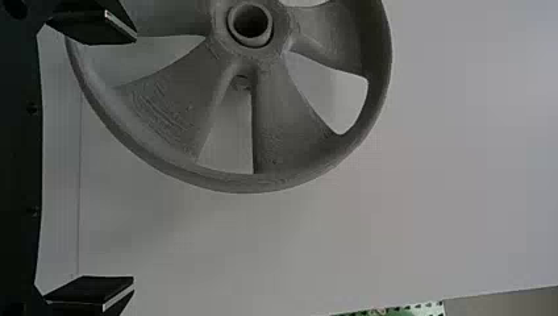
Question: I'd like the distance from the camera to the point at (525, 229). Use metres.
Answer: 0.367 m

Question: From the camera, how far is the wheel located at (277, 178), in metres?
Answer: 0.236 m

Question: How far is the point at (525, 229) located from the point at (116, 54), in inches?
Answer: 22.2 in

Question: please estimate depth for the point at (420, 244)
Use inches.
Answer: 13.7 in

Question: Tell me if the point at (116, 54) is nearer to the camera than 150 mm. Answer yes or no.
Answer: No

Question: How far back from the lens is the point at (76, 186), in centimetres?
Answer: 31.5 cm

